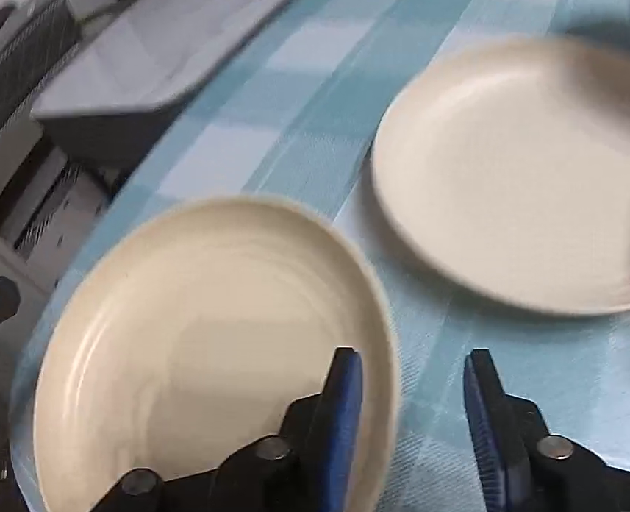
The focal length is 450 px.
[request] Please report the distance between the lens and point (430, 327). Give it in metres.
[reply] 0.193m
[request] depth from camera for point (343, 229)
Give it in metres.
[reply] 0.239m
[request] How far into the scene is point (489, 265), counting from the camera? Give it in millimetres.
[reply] 196mm
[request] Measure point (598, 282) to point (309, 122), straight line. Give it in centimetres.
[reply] 20.9cm
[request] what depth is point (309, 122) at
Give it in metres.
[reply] 0.299m
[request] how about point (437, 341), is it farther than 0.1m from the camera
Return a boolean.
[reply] True
